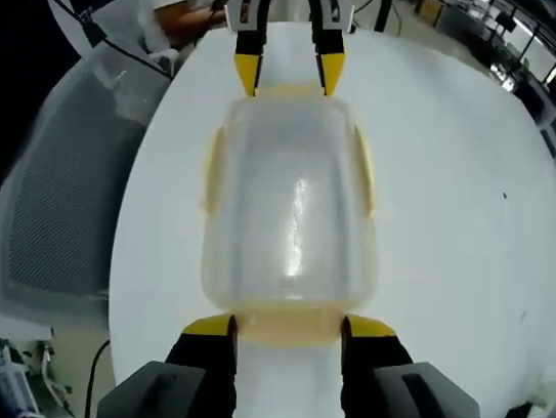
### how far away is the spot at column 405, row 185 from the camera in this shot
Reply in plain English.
About 22.0 centimetres from the camera.

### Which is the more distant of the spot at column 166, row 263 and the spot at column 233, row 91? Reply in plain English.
The more distant is the spot at column 233, row 91.

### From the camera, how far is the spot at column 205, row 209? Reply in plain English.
I'd estimate 22.1 centimetres.

